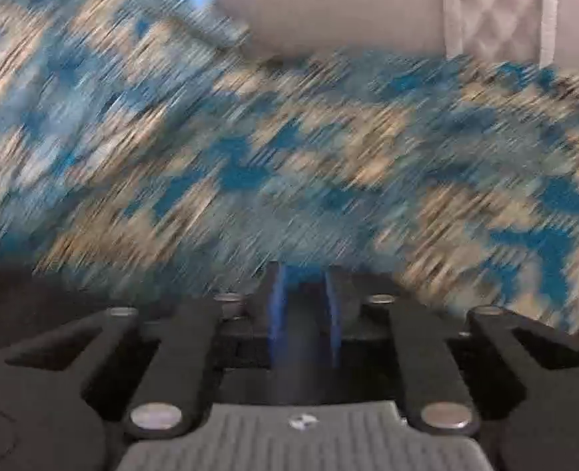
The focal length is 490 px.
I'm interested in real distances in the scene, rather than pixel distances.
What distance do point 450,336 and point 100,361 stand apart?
5.7cm

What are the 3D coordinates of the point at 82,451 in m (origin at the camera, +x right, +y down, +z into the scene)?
(-0.025, 0.027, 0.053)

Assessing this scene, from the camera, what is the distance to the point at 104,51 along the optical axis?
42.4 cm

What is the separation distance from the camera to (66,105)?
15.48 inches

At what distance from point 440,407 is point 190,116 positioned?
370 mm

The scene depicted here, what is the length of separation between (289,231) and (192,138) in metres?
0.146

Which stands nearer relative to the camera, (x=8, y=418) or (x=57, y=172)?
(x=8, y=418)

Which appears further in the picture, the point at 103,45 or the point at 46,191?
the point at 103,45

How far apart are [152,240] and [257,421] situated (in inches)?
9.11

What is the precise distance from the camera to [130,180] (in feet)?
1.118

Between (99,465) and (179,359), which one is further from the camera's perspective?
(179,359)

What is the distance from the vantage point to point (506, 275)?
0.671ft

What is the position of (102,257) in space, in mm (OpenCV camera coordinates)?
(-108, 16, 275)

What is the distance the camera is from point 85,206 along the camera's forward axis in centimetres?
33.3

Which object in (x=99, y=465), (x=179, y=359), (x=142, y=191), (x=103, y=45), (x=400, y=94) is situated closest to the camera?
(x=99, y=465)

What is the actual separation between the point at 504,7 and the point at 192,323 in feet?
1.226

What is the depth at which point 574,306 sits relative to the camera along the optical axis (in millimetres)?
181

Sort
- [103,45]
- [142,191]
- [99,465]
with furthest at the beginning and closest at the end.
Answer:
[103,45]
[142,191]
[99,465]

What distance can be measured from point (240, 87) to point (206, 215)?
196mm

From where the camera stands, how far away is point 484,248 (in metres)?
0.221

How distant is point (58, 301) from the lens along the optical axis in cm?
21.9

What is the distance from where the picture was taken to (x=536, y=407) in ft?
0.192

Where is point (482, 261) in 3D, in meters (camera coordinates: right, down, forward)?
(0.087, 0.014, 0.215)
